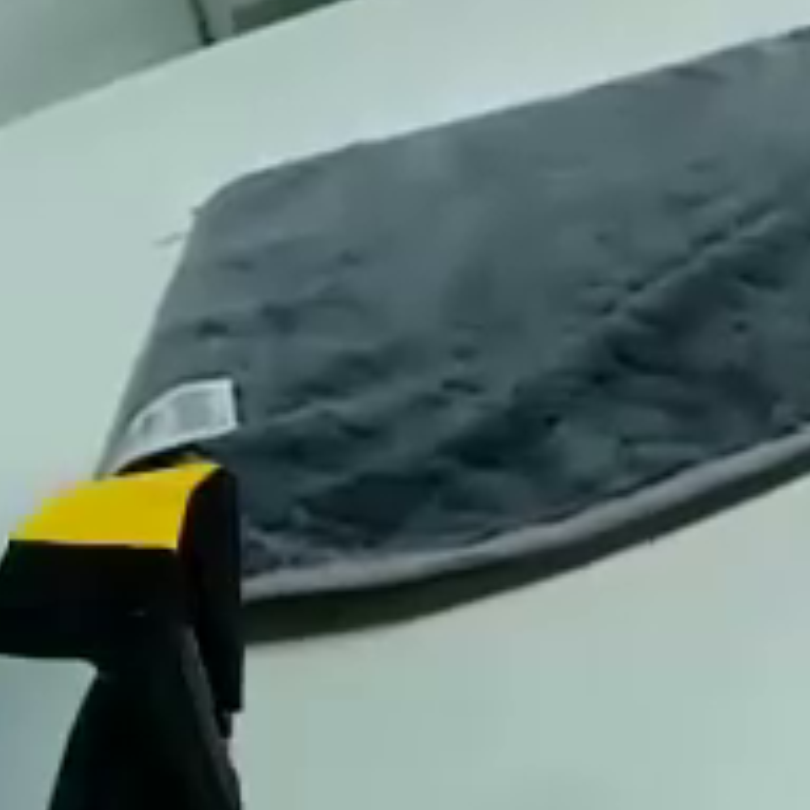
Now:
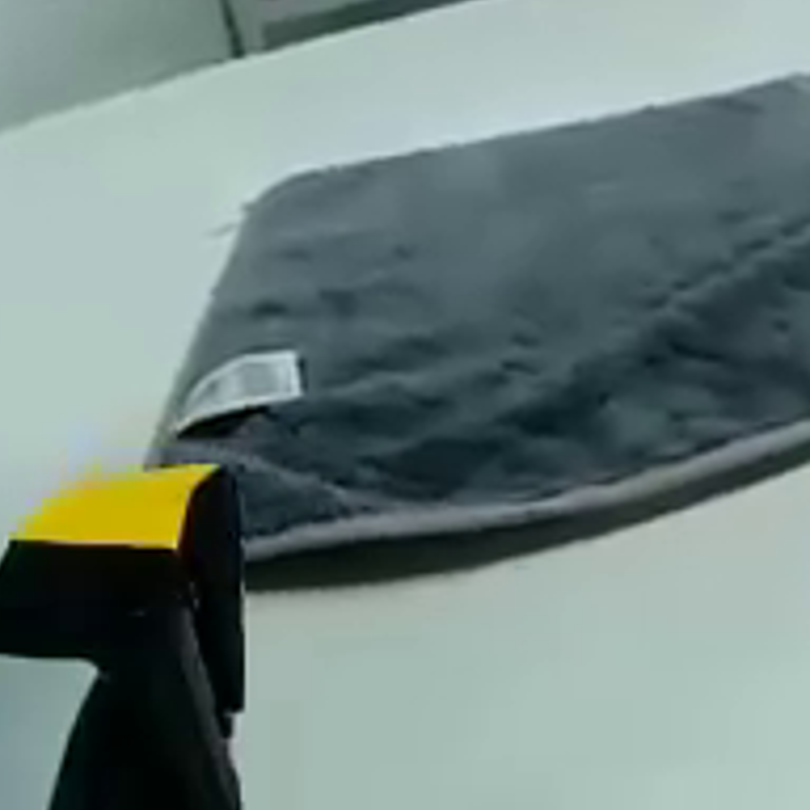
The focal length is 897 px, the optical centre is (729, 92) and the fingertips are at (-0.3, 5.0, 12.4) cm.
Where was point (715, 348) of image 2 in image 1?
[667, 359]
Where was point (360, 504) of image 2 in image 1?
[290, 554]
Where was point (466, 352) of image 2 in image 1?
[407, 371]
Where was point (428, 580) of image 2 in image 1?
[370, 631]
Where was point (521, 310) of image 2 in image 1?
[463, 321]
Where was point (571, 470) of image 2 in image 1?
[516, 507]
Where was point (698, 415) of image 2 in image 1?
[650, 440]
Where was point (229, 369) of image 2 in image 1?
[166, 400]
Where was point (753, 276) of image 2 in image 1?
[706, 274]
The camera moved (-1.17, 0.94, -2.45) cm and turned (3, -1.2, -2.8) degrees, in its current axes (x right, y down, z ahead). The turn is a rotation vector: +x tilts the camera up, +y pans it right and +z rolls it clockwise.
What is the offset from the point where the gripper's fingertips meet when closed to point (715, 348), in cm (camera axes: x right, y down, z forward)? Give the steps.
Same point in image 1: (667, 359)
Lens distortion: small
With the camera's turn undone = (667, 359) rotated by (-3, 1.2, 2.8) degrees = (671, 408)
Shift in y = 408 − 348 = 60 px
Pixels from centre = 408 − 92 = 316 px
Depth = (focal length × move down − pixels from centre × move ahead) ÷ shift = (897 × 0.94 − 316 × (-2.45)) ÷ 60 = (843.18 − (-774.2)) ÷ 60 = 1617.38 ÷ 60 = 27.0 cm
Right of the camera ≈ -0.4 cm
Down from the camera ≈ 7.9 cm
Offset = (right, down, depth) − fingertips = (-0.4, 7.9, 27.0) − (-0.3, 5.0, 12.4) = (-0.1, 2.9, 14.6) cm
Would the fingertips close on that exact spot? no
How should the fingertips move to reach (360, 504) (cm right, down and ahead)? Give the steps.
Same point in image 1: (290, 554)
Lens distortion: too large to triangulate
Depth by eye ≈ 20.0 cm
Right of the camera ≈ -9.5 cm
Down from the camera ≈ 10.6 cm
Offset = (right, down, depth) − fingertips = (-9.5, 10.6, 20.0) − (-0.3, 5.0, 12.4) = (-9.2, 5.6, 7.6) cm
Would the fingertips close on that exact spot? no
